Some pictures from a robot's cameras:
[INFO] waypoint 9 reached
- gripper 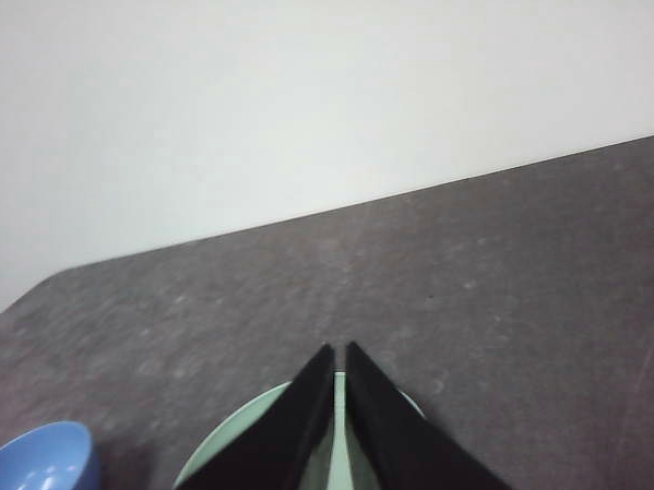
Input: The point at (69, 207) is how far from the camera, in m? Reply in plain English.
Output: The camera sees the point at (69, 207) at a depth of 0.904 metres.
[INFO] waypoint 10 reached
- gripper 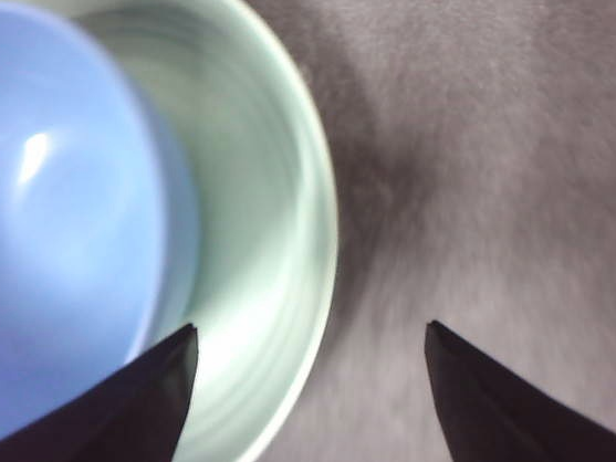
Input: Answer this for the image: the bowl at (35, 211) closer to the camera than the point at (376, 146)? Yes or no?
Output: No.
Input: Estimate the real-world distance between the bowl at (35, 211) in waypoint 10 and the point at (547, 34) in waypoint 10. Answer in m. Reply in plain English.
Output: The segment joining the bowl at (35, 211) in waypoint 10 and the point at (547, 34) in waypoint 10 has a length of 0.201 metres.
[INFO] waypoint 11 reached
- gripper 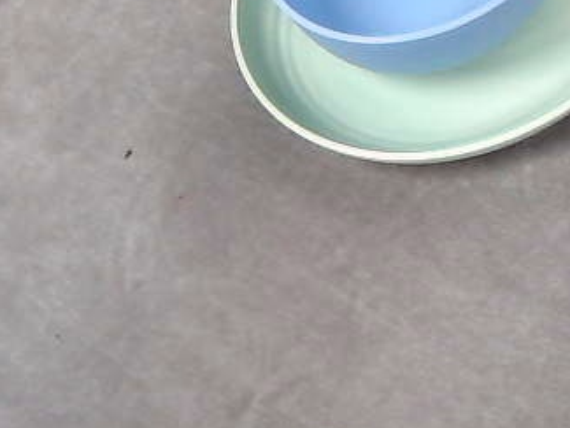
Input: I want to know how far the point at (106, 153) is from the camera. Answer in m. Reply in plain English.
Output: From the lens, the point at (106, 153) is about 0.416 metres away.
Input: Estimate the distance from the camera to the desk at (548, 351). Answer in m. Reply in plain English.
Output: The desk at (548, 351) sits 0.292 metres from the camera.
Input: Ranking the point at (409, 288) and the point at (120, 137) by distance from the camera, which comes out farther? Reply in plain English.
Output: Out of the point at (409, 288) and the point at (120, 137), the one further from the camera is the point at (120, 137).
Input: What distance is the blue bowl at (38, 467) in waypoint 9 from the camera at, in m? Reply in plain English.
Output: From where the picture was taken, the blue bowl at (38, 467) in waypoint 9 is about 0.444 metres away.
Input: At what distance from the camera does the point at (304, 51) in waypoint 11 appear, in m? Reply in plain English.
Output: The point at (304, 51) in waypoint 11 sits 0.387 metres from the camera.
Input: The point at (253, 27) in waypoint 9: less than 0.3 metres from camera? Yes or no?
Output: No.
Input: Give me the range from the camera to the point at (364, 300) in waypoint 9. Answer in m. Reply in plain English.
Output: Seen from the camera, the point at (364, 300) in waypoint 9 lies at a depth of 0.544 metres.
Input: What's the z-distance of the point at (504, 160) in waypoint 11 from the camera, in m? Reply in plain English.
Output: Measured from the camera, the point at (504, 160) in waypoint 11 is 0.335 metres away.
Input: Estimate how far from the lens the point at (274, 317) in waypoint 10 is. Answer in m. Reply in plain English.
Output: Relative to the camera, the point at (274, 317) in waypoint 10 sits at a depth of 0.178 metres.
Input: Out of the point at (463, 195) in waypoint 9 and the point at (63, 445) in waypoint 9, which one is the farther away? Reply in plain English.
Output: Out of the point at (463, 195) in waypoint 9 and the point at (63, 445) in waypoint 9, the one further from the camera is the point at (463, 195) in waypoint 9.
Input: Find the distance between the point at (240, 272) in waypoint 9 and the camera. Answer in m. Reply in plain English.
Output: The point at (240, 272) in waypoint 9 sits 0.718 metres from the camera.
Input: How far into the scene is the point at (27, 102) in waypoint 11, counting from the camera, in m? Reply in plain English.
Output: The point at (27, 102) in waypoint 11 appears at a camera distance of 0.452 metres.
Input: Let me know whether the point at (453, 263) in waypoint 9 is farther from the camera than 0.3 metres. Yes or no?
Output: Yes.
